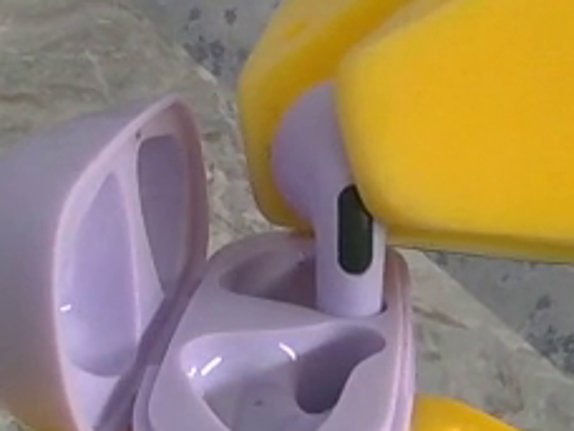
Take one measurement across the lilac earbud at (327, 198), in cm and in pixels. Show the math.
Real span ≈ 2.0 cm
Endpoints: (294, 100), (366, 315)
Apparent span = sqrt((366 - 294)^2 + (315 - 100)^2) = 227 px
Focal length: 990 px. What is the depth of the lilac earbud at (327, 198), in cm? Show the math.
Distance = focal length * real span / apparent span = 990 * 2.0 / 227 = 8.7 cm
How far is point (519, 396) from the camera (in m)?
0.575
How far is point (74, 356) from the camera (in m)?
0.071
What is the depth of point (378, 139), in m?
0.084
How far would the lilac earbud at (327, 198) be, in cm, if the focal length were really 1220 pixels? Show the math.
Distance = focal length * real span / apparent span = 1220 * 2.0 / 227 = 10.7 cm
